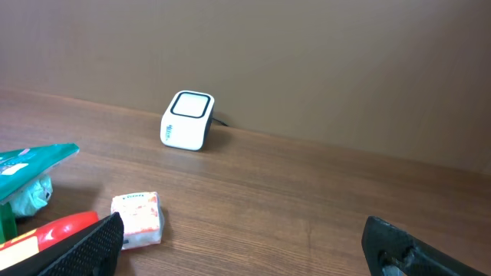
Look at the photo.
Find the left/right offset of the green packet at (26, 163) relative to the tips of the gripper. Measure in centimetres. Count right as positive.
-25.3
After going 10 cm forward, am I still short of the green packet at (26, 163)? Write 1 for yes and 0 for no.
1
